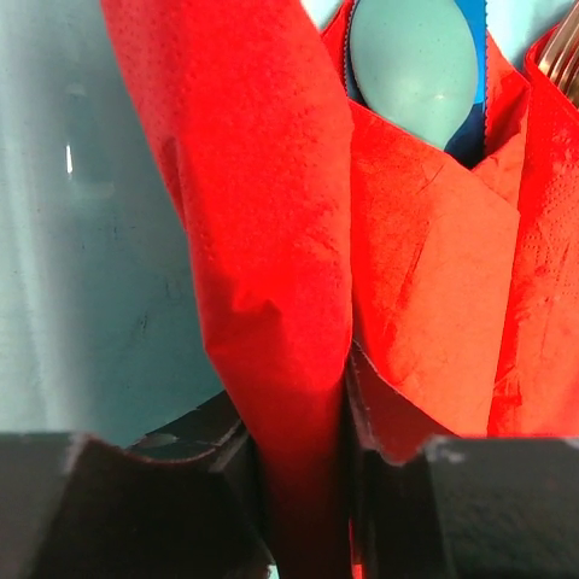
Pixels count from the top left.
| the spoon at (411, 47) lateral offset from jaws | right by 2.4 cm |
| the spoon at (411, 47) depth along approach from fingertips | 4.8 cm |
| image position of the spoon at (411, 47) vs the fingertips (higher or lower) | higher |
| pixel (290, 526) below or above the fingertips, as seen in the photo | below |
